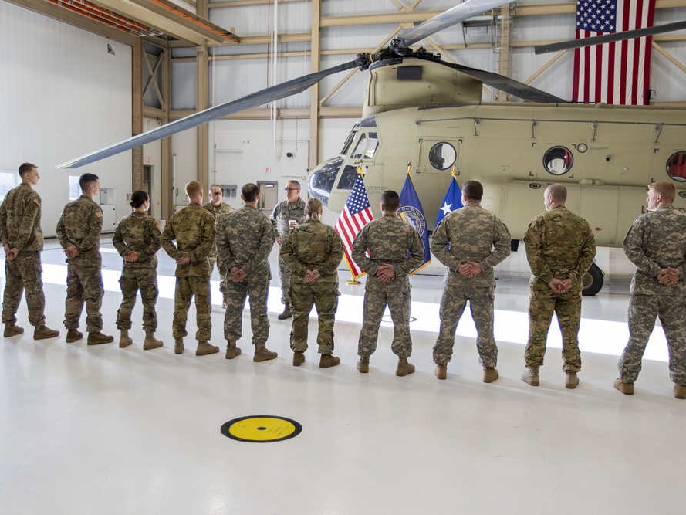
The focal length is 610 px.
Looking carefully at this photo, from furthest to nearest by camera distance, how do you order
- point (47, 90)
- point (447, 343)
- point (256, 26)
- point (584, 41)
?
point (256, 26), point (47, 90), point (584, 41), point (447, 343)

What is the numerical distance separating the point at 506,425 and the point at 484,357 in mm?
1065

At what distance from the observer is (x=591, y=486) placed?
351cm

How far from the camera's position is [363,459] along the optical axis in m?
3.78

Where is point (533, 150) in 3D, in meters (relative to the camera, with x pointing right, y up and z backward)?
(3.04, 1.70, -9.77)

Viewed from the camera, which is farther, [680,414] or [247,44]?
[247,44]

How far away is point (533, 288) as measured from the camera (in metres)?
5.26

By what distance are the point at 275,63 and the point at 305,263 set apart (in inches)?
654

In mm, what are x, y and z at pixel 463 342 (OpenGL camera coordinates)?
(1365, -964, -6935)

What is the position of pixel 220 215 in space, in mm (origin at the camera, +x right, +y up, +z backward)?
(-1603, 544, -7908)

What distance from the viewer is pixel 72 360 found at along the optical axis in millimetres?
5721

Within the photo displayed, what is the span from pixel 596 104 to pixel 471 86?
2061 millimetres

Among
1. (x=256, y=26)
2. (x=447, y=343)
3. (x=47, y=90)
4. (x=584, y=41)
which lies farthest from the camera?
(x=256, y=26)

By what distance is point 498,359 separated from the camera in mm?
6280

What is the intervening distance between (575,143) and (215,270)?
7.29 metres

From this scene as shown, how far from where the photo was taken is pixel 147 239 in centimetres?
616

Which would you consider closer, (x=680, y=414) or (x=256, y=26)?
(x=680, y=414)

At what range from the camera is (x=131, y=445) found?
387 cm

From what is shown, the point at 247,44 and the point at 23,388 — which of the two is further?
the point at 247,44

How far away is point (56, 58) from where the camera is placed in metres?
18.5

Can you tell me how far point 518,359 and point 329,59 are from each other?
16634 millimetres

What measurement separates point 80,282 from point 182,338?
4.00ft

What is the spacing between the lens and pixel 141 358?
19.3 ft
